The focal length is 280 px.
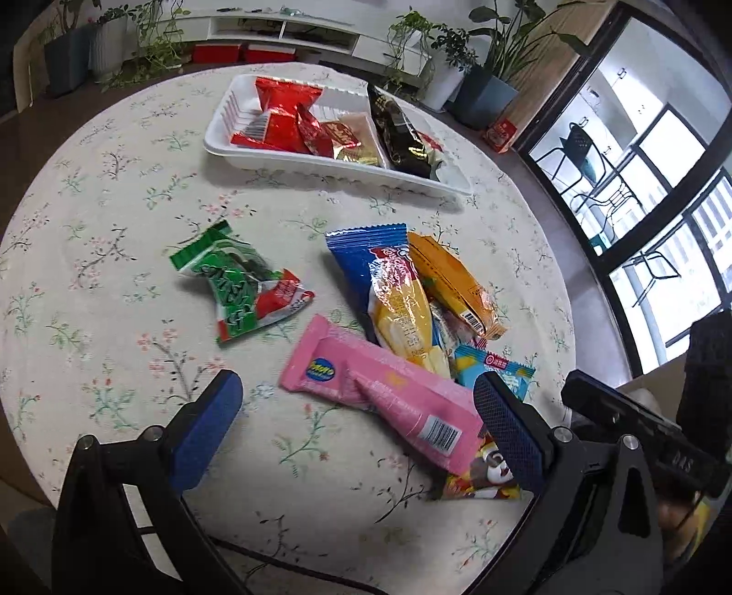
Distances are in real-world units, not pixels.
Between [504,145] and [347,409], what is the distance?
242.1cm

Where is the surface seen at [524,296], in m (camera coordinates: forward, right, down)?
(0.271, 0.182, 0.003)

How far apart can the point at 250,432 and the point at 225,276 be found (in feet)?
0.284

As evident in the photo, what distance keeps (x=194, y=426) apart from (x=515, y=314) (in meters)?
0.275

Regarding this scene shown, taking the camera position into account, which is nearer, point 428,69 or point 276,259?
point 276,259

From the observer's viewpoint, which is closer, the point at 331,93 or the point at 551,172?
the point at 331,93

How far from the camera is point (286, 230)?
205mm

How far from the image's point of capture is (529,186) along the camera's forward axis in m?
1.871

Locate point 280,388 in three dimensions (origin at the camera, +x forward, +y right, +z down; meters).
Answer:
(0.149, -0.043, 0.053)

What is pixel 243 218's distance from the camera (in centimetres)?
19.7

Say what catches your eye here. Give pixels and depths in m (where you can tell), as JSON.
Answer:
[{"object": "pink packet", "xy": [389, 403], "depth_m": 0.139}, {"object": "table", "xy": [91, 183]}]

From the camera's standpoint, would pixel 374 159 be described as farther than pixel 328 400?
Yes

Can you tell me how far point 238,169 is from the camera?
0.219 meters

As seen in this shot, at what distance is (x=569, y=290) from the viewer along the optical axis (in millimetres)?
1360

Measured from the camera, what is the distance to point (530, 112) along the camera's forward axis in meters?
1.755

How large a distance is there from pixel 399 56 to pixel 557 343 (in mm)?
2020

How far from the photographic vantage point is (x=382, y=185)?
0.891 feet

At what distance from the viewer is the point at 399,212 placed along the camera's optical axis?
261 mm
